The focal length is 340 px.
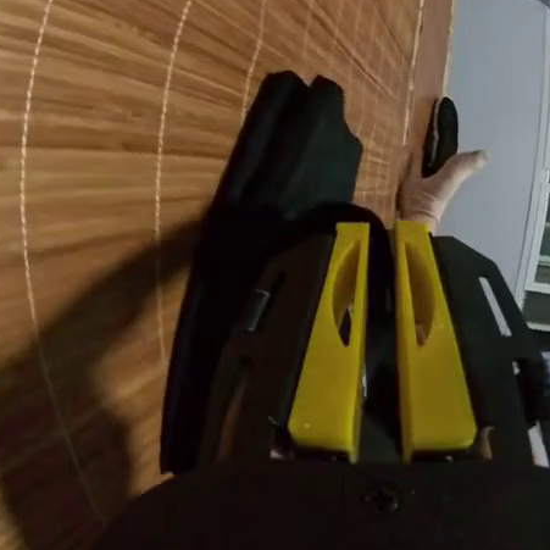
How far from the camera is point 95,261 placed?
196mm

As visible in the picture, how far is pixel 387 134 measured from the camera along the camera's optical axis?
27.22 inches

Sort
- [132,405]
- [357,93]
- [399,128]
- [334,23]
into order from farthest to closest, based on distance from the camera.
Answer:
[399,128] > [357,93] > [334,23] > [132,405]

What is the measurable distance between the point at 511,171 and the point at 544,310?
1.339 meters

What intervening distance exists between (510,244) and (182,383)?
292.4 centimetres

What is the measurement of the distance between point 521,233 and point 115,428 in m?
3.011

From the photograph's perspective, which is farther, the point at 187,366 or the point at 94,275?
the point at 187,366

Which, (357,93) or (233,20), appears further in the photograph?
(357,93)

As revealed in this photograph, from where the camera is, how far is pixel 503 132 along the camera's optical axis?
7.276 ft

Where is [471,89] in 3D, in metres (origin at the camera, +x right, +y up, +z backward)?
(1.573, 1.563, -2.266)

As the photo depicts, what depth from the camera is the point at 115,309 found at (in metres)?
0.216

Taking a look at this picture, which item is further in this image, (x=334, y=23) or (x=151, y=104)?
(x=334, y=23)

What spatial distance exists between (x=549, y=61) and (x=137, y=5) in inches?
129.91

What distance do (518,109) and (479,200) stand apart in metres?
0.881

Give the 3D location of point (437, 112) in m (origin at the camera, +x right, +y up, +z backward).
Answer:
(0.686, 0.719, -1.281)

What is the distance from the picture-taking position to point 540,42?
1.853 metres

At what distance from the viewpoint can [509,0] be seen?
1.884 metres

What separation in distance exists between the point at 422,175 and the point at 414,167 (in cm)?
23.3

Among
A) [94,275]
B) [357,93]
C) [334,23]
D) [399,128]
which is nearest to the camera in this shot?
[94,275]

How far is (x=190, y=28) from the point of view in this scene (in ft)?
0.659

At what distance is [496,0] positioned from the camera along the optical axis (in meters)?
1.940

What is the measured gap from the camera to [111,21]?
15.2 centimetres

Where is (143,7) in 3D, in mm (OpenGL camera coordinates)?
(-91, 150, -164)
